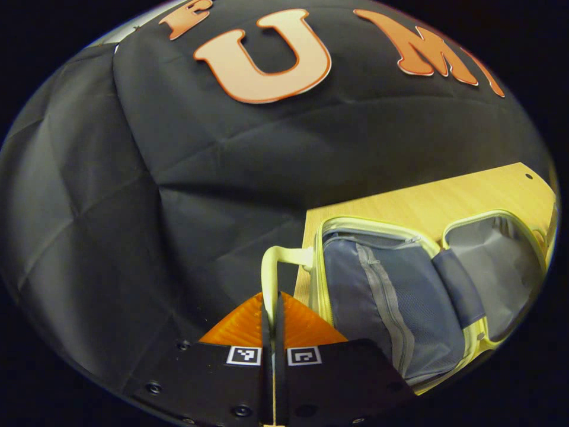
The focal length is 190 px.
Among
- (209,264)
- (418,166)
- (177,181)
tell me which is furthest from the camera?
(209,264)

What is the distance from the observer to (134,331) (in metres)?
0.269

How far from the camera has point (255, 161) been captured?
1.614ft

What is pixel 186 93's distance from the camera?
1.207 ft

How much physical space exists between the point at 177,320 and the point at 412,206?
805 mm

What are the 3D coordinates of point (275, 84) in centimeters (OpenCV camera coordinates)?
(-1.4, -34.6, 35.1)

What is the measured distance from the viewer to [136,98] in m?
0.356

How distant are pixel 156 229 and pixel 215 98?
1.527 feet

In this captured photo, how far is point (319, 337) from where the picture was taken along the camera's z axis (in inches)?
3.11

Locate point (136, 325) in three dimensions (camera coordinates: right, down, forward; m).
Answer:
(-0.369, 0.324, 0.283)

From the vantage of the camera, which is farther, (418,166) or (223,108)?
(418,166)

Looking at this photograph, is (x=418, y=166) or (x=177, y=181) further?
(x=177, y=181)

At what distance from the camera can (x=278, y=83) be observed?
348 mm

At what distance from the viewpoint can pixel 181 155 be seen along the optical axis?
1.581ft

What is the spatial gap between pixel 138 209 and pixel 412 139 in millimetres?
812

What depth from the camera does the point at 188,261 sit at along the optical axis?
0.559 m

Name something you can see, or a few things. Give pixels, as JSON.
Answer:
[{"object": "handle", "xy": [272, 264]}, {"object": "suitcase", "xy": [397, 296]}]

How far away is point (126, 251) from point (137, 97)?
55.1 centimetres
